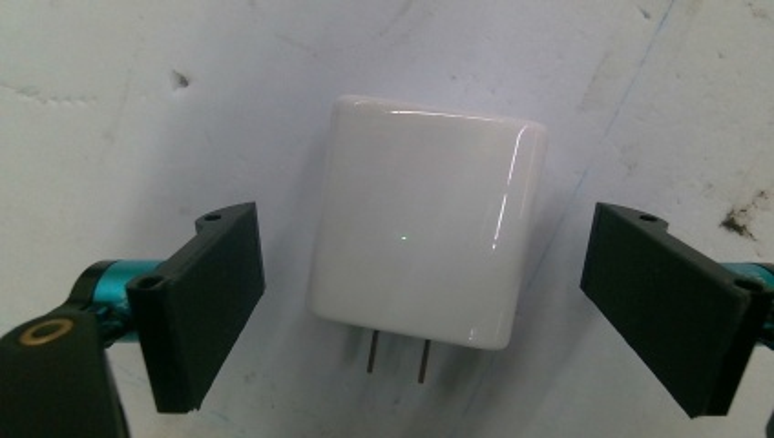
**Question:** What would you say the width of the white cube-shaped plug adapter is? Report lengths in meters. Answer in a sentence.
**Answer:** The real-world width of the white cube-shaped plug adapter is close to 0.043 metres.

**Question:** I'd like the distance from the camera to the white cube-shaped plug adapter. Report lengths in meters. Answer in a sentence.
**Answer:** In camera coordinates, the white cube-shaped plug adapter has a depth of 0.082 metres.

